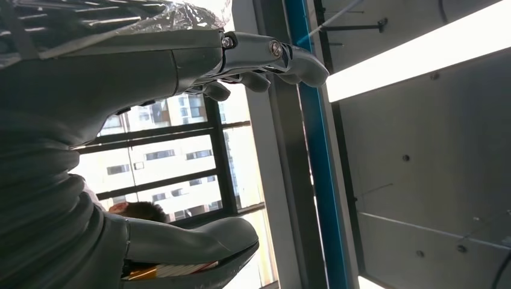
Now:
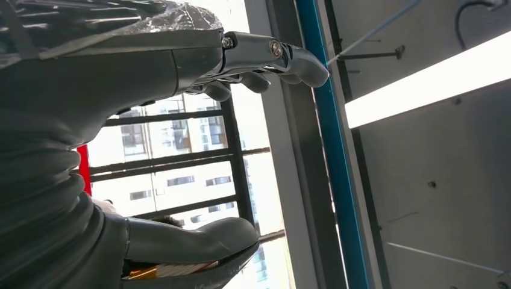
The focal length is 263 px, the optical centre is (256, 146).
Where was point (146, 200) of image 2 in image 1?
[124, 174]
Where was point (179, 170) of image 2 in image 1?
[158, 144]
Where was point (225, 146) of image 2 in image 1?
[205, 120]
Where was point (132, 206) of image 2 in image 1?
[110, 181]
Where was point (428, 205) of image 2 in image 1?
[401, 177]
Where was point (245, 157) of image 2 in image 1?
[225, 131]
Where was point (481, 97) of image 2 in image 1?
[457, 73]
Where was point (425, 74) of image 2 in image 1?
[406, 48]
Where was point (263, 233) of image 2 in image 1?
[243, 205]
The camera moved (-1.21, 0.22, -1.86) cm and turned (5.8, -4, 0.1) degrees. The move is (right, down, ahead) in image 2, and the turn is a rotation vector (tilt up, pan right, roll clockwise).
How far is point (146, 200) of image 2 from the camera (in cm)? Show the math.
In image 1: (124, 174)
Lens distortion: small
Without the rotation = (124, 174) rotated by (-5.8, 4, -0.1) degrees = (144, 200)
Shift in x = 144 - 146 = -2 px, too small to triangulate
Depth ~ 251.0 cm
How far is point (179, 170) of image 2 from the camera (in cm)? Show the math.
In image 1: (158, 144)
Lens distortion: small
Without the rotation = (158, 144) rotated by (-5.8, 4, -0.1) degrees = (178, 171)
Shift in x = 178 - 179 = -1 px, too small to triangulate
Depth ~ 262.3 cm
